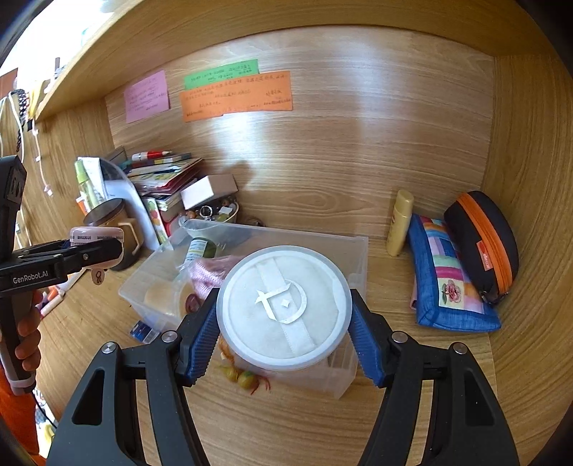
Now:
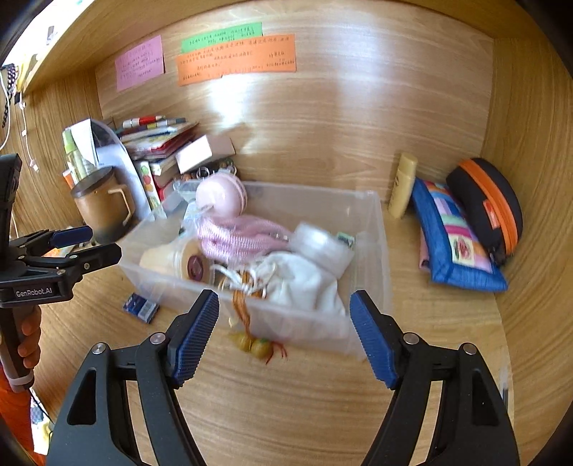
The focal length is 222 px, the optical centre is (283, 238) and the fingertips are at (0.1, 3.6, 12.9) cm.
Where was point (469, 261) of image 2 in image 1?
[458, 304]
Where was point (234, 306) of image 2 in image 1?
[220, 348]
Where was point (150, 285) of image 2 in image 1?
[154, 317]
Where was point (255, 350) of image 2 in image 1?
[241, 382]
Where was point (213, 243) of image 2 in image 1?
[206, 285]
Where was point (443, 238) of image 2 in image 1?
[432, 282]
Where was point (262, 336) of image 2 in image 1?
[248, 369]
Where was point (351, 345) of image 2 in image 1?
[328, 384]
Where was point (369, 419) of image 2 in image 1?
[340, 450]
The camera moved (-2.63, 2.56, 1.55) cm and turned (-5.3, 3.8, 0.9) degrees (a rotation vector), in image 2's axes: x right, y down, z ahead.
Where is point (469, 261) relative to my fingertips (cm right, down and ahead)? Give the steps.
Match in image 1: (458, 304)
Lens distortion: too large to triangulate
Depth ≈ 17.6 cm
Right of the camera ≈ 20.1 cm
Down from the camera ≈ 2.5 cm
Offset = (right, down, depth) − fingertips = (20.1, 2.5, 17.6) − (0.1, 3.6, 12.9) = (20.0, -1.1, 4.7) cm
Between the fingers? no
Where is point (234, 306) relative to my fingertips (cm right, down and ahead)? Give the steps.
Match in image 1: (220, 348)
Lens distortion: too large to triangulate
Depth ≈ 14.1 cm
Right of the camera ≈ -3.3 cm
Down from the camera ≈ 4.6 cm
Offset = (right, down, depth) − fingertips = (-3.3, 4.6, 14.1) − (0.1, 3.6, 12.9) = (-3.4, 1.0, 1.2) cm
Between the fingers? maybe
